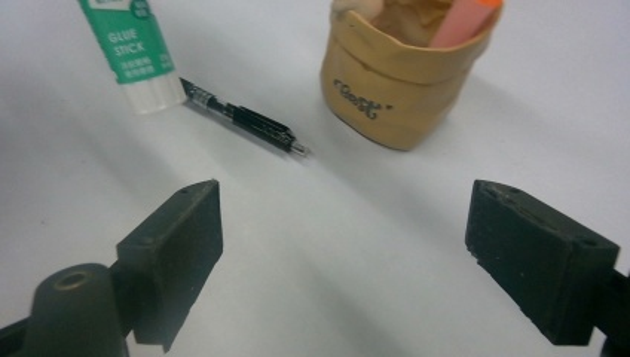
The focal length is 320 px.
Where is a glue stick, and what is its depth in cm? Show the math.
Position in the image: (121, 18)
Edges: (109, 61), (161, 37)
Apparent span = sqrt((161 - 109)^2 + (61 - 37)^2) = 57 px
Physical span: about 2.2 cm
Distance from the camera = focal length * physical span / apparent span = 320 * 2.2 / 57 = 12.4 cm
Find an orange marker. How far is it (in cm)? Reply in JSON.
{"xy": [471, 17], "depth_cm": 12.7}
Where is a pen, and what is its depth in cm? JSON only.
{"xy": [265, 128], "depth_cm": 20.0}
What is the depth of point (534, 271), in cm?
7.2
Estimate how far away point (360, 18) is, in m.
0.142
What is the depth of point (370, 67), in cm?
15.4
